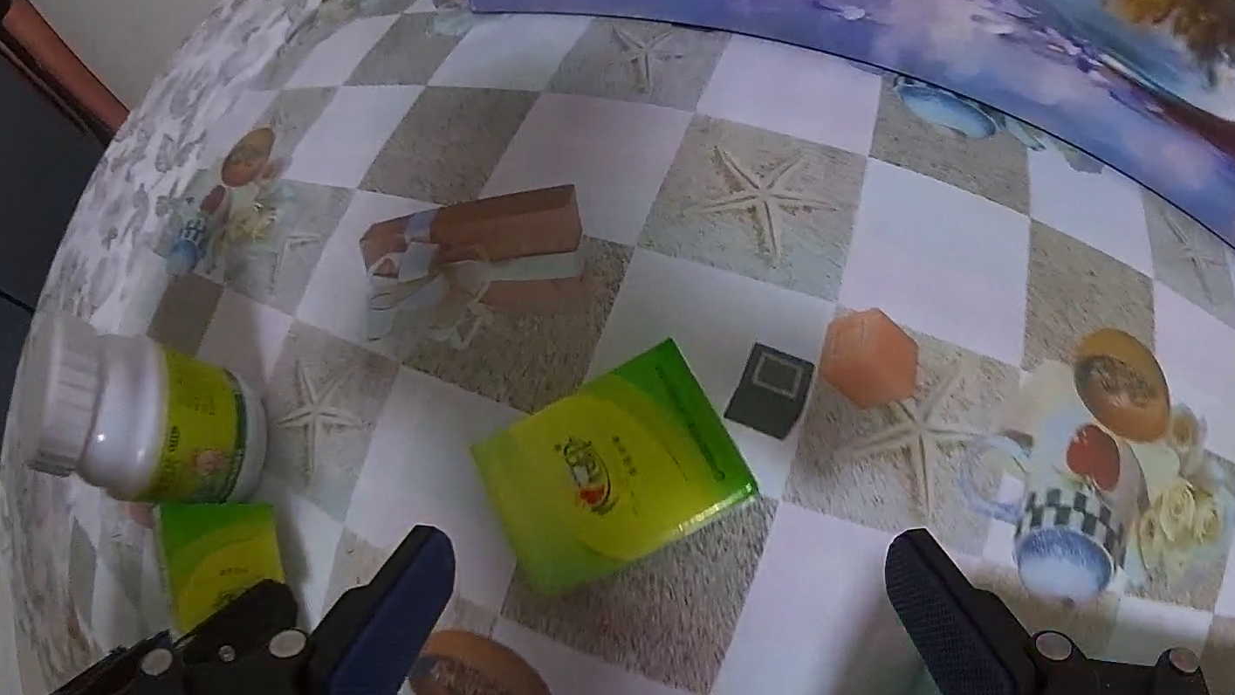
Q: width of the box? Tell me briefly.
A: Around 2.5 in, I'd say.
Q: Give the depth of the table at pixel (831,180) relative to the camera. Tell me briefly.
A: That's 6.8 in.
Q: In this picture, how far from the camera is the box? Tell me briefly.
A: Around 5.2 in.
